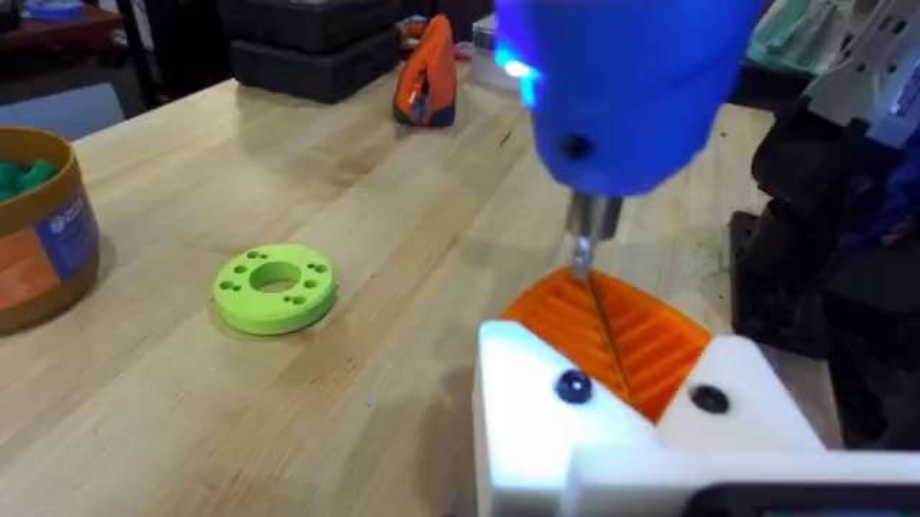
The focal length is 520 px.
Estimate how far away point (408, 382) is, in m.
0.354
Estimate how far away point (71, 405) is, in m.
0.319
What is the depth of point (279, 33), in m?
0.687
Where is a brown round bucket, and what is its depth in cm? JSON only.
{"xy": [49, 230], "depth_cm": 34.2}
